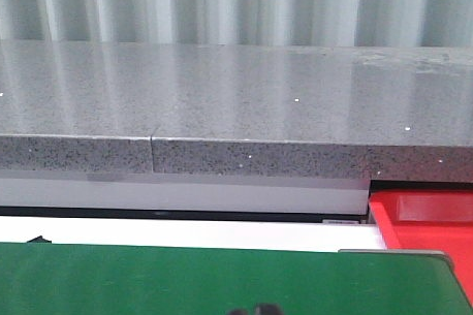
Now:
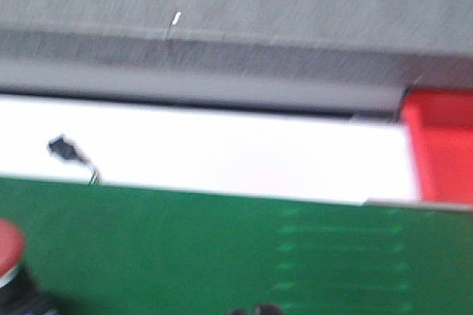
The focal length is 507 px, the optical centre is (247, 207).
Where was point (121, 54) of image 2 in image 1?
[106, 160]
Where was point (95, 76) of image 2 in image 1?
[80, 186]
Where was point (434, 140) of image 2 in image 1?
[403, 234]
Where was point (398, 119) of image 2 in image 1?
[367, 221]
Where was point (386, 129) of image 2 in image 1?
[357, 227]
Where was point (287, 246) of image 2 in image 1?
[261, 284]
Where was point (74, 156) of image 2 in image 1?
hidden
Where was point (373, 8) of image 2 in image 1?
[332, 123]
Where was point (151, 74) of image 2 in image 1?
[133, 182]
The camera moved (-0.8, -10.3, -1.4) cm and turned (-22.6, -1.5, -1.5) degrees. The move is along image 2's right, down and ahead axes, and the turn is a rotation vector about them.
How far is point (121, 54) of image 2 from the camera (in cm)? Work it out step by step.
Match in image 1: (106, 160)
Lens distortion: small
Corrected for the turn = (106, 160) rotated by (22.6, 1.5, 1.5) degrees = (108, -64)
Parallax in y = -64 - 54 = -118 px
Pixels from centre = -64 - 207 = -271 px
Depth = (focal length * move down - pixels from centre * move ahead) / parallax = (507 * (-10.3) - (-271) * (-1.4)) / (-118) = (-5222.1 - 379.4) / (-118) = -5601.5 / (-118) = 47.5 cm
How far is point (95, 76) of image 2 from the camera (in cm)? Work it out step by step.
Match in image 1: (80, 186)
Lens distortion: small
Corrected for the turn = (80, 186) rotated by (22.6, 1.5, 1.5) degrees = (82, -33)
Parallax in y = -33 - 76 = -109 px
Pixels from centre = -33 - 207 = -240 px
Depth = (focal length * move down - pixels from centre * move ahead) / parallax = (507 * (-10.3) - (-240) * (-1.4)) / (-109) = (-5222.1 - 336) / (-109) = -5558.1 / (-109) = 51.0 cm
